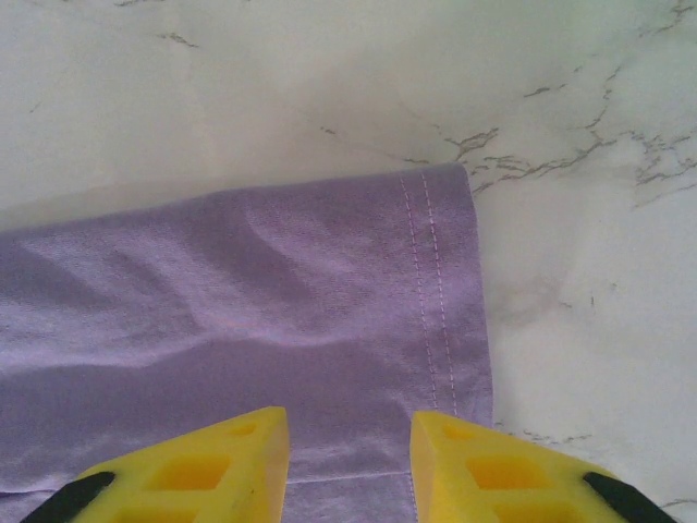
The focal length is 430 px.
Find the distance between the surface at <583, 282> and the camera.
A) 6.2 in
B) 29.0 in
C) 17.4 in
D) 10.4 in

A

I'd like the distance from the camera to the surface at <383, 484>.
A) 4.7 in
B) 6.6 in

B

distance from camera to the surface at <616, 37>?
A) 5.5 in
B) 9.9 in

A

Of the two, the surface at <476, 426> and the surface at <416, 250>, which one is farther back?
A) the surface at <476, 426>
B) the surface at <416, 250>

B

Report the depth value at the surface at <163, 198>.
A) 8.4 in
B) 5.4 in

B

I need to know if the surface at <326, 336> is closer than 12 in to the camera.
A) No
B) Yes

B

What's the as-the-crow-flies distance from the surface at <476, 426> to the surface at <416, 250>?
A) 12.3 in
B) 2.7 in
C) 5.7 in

B

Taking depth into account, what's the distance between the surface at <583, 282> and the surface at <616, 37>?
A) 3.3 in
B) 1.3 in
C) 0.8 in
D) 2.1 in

A

